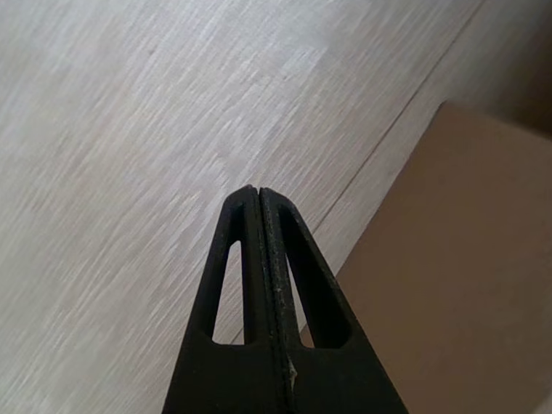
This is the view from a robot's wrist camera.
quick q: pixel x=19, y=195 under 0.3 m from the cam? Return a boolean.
True
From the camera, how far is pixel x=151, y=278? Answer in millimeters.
~237 mm
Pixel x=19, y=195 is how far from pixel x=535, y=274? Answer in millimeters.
~216 mm
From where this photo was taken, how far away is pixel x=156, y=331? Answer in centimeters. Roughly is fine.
~25 cm
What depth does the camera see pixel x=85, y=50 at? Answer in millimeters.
~191 mm
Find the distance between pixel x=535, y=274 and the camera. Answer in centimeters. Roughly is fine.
~19 cm
